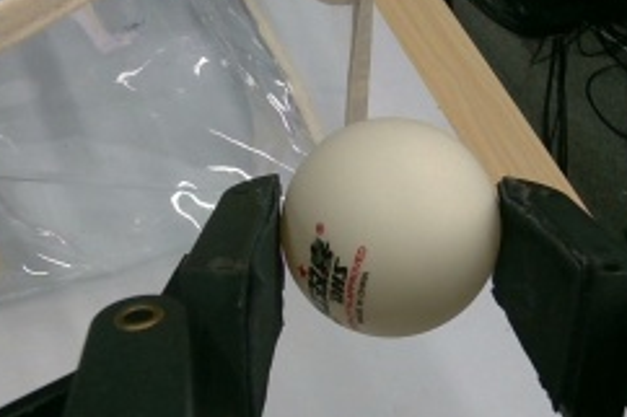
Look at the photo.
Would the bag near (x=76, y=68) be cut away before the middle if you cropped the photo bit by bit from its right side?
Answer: No
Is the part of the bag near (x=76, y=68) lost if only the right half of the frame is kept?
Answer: Yes
